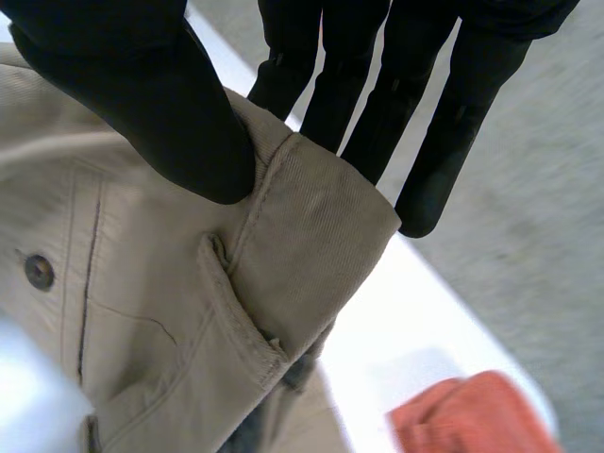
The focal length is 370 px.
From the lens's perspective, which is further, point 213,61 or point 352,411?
point 213,61

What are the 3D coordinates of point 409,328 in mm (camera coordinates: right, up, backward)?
(146, -139, -490)

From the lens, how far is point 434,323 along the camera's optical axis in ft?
1.783

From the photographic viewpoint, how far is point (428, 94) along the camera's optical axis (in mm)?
628

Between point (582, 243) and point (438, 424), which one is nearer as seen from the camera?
point (438, 424)

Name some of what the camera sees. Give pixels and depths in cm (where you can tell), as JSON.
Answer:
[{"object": "button", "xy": [38, 272]}, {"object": "orange cloth", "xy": [468, 416], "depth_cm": 32.2}]

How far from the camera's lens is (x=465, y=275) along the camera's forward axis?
0.653 metres

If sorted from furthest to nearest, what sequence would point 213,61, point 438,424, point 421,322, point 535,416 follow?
point 213,61 > point 421,322 > point 535,416 > point 438,424

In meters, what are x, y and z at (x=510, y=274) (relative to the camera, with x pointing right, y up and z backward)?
(0.352, -0.085, -0.615)

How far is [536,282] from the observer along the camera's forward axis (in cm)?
59.6

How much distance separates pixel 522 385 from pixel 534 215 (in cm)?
27.5

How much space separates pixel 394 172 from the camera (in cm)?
68.6

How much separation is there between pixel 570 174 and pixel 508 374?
32.4cm

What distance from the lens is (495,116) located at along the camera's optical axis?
1.910 ft

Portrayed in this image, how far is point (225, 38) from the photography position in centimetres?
83.2

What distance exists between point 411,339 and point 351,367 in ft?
0.446

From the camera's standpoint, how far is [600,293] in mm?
553

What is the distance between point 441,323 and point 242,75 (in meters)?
0.589
